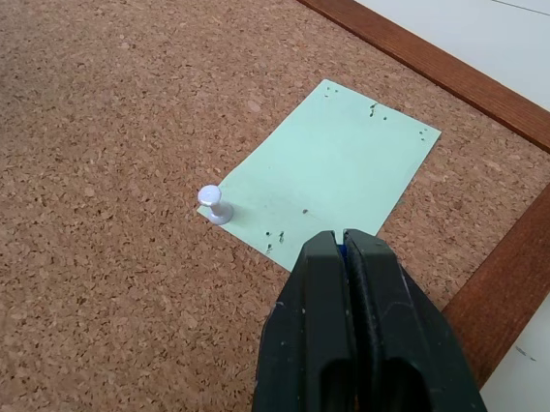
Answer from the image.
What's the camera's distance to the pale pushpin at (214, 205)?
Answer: 10.5 cm
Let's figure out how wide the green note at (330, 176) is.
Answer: 4.9 cm
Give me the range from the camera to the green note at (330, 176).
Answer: 12.4 cm
